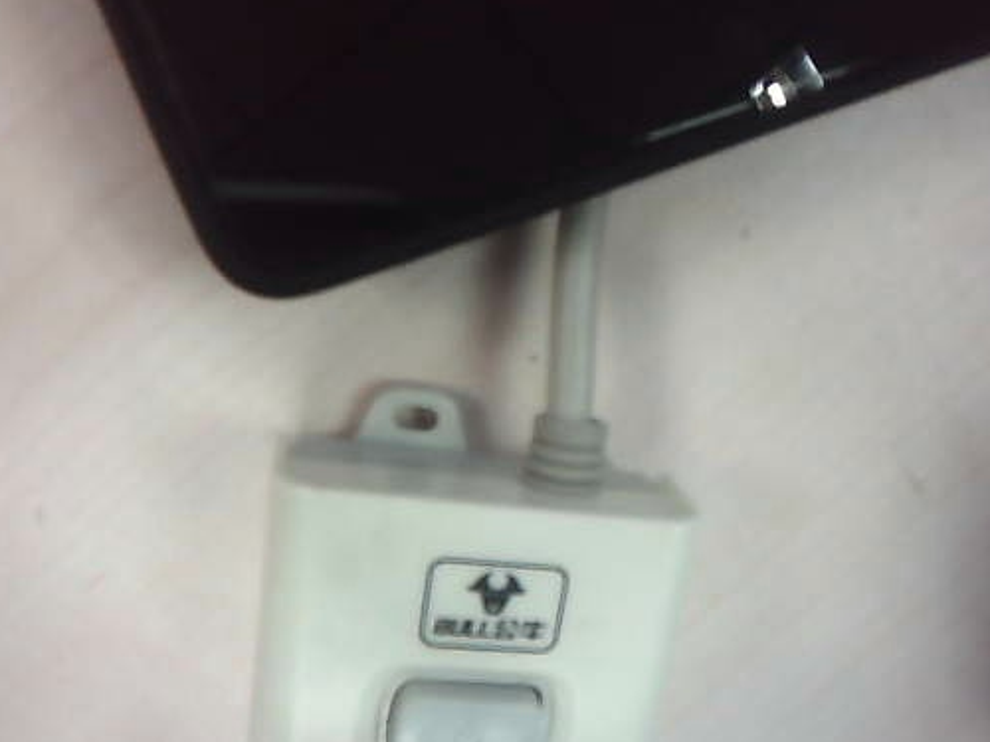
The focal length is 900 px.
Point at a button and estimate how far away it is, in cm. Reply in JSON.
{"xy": [466, 721], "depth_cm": 12.1}
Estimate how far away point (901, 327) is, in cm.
15.2
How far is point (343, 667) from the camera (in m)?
0.116
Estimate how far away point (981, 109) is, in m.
0.142
